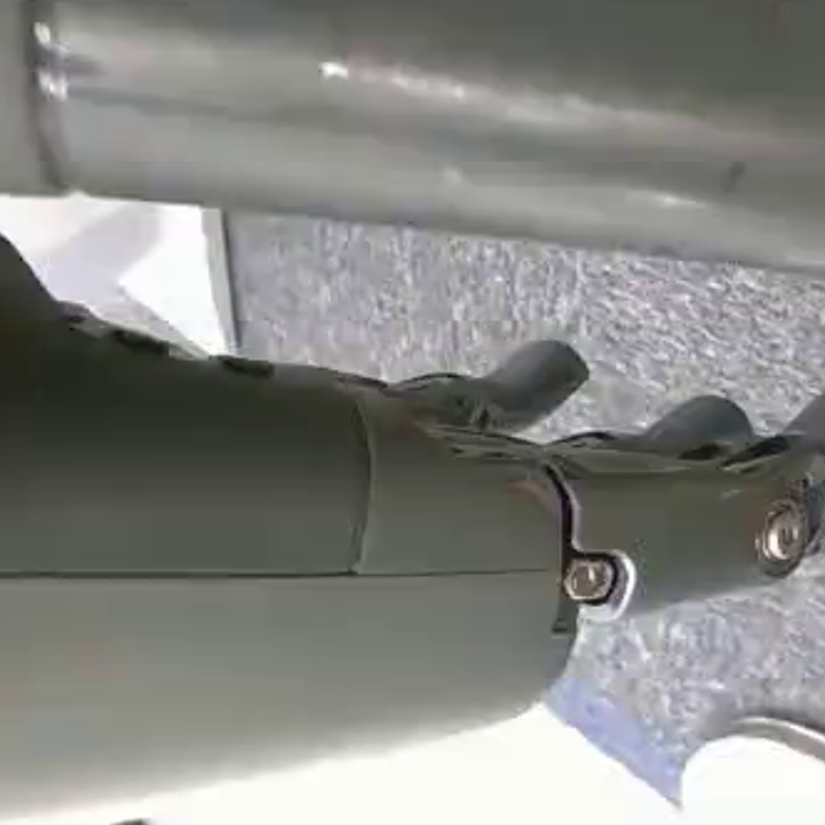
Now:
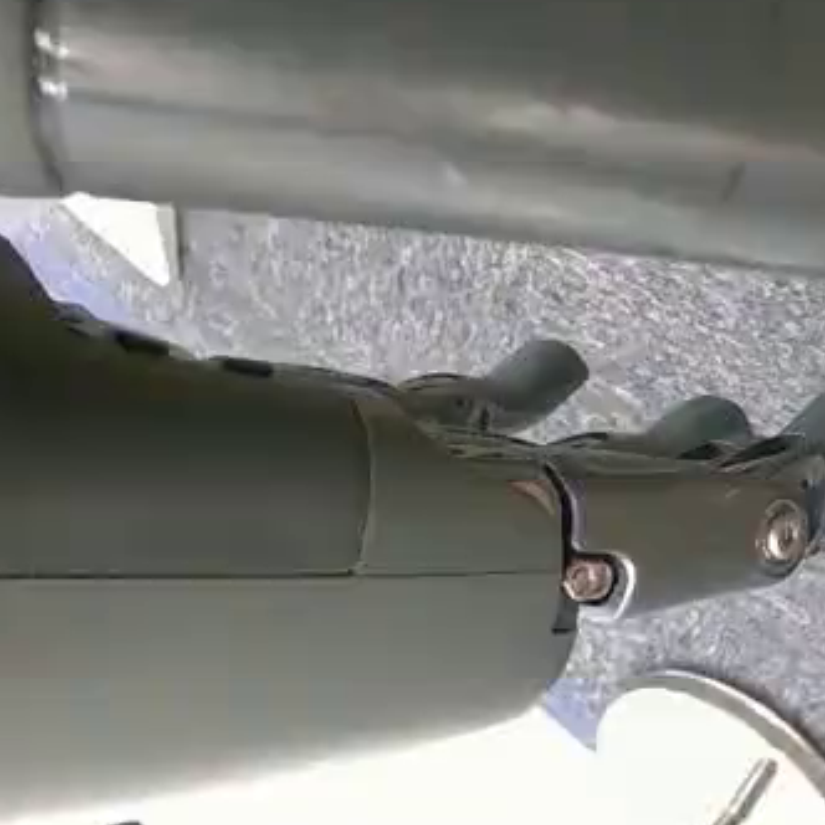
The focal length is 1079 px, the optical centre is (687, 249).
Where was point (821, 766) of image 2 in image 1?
out of view
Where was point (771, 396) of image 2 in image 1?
out of view
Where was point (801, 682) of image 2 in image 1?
out of view
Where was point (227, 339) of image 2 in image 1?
hidden
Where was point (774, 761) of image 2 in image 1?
out of view
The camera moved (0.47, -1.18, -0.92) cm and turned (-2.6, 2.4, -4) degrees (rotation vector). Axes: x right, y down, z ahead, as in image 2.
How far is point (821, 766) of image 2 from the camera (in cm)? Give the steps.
In image 1: out of view, so can't triangulate
Estimated depth ≈ 96.0 cm
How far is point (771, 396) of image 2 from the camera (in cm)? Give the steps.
In image 1: out of view, so can't triangulate
Estimated depth ≈ 82.6 cm
